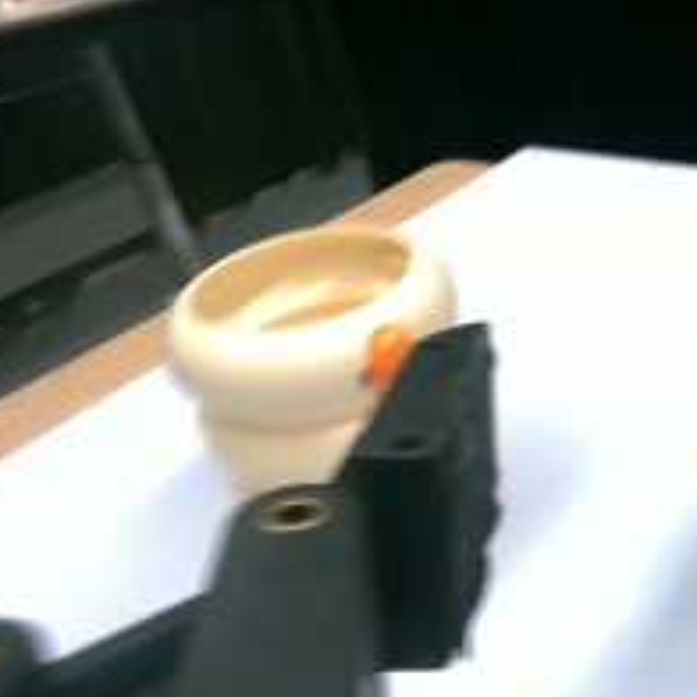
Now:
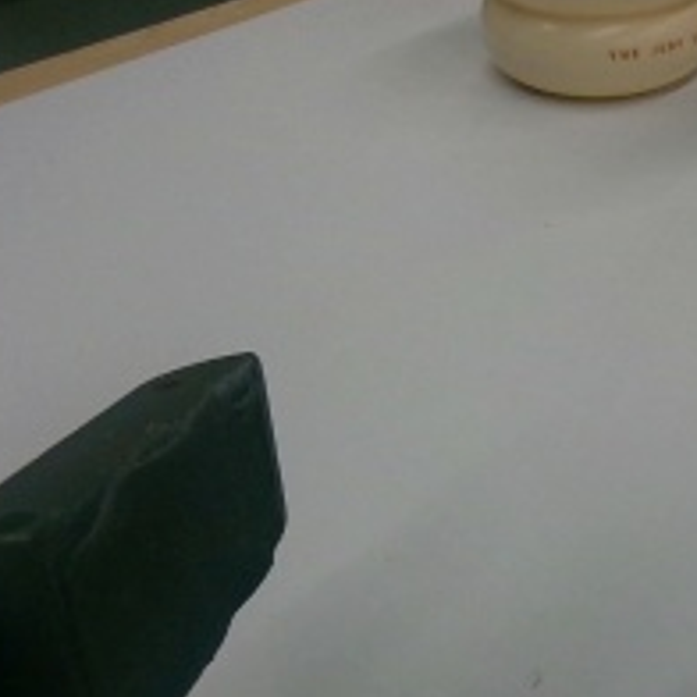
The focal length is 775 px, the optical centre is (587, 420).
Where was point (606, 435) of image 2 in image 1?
out of view
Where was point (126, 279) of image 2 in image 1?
out of view
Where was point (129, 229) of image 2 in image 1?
out of view
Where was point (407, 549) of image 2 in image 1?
out of view
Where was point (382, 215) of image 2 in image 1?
out of view
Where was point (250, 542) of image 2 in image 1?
on the gripper
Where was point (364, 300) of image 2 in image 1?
out of view
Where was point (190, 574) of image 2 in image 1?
on the gripper
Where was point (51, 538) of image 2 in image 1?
on the gripper
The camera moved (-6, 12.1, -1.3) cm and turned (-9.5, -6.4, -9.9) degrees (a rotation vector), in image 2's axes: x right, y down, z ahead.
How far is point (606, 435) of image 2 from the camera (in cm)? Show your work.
Same point in image 1: out of view, so can't triangulate
Depth ≈ 19.7 cm
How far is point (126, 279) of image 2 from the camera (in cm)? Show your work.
Same point in image 1: out of view, so can't triangulate
Depth ≈ 24.9 cm
